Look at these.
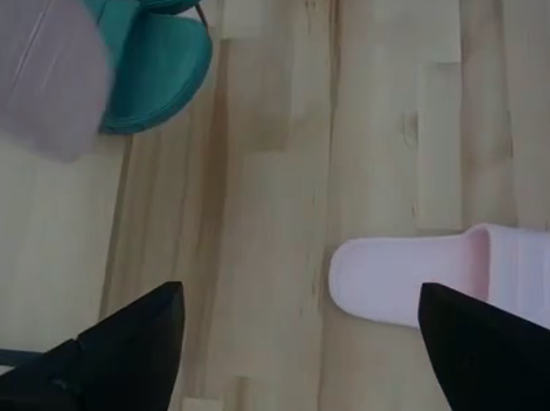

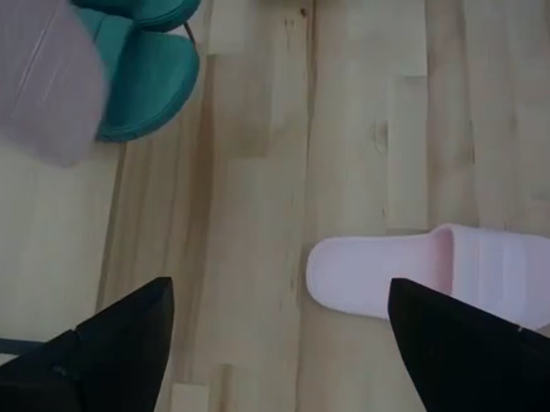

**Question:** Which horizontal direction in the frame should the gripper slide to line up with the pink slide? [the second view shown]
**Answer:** right

